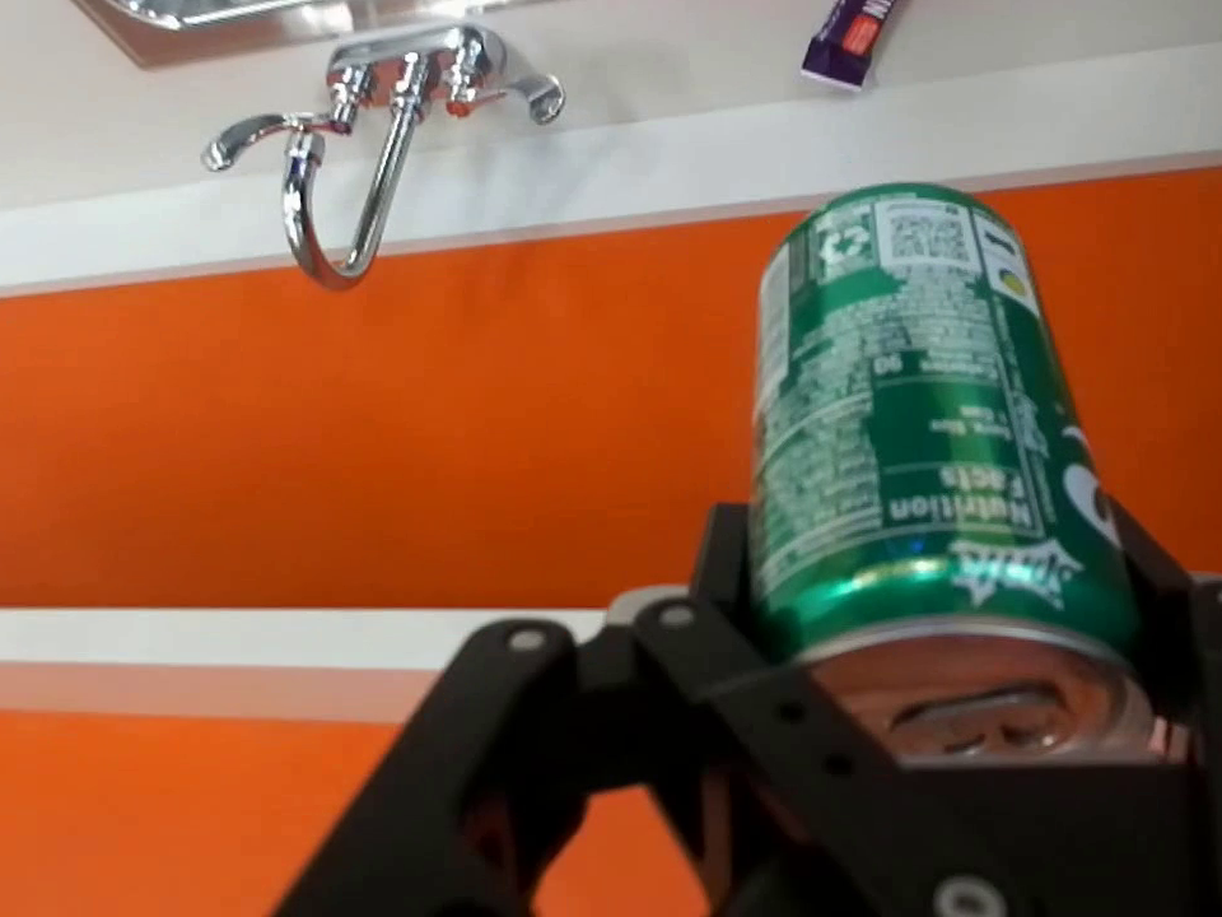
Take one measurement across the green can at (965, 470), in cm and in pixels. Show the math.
True span ≈ 5.0 cm
Opposite edges: (753, 498), (1089, 455)
Span in the image = √((1089 - 753)² + (498 - 455)²) = 339 px
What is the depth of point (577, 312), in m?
0.739
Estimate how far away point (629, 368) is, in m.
0.706
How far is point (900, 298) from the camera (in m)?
0.150
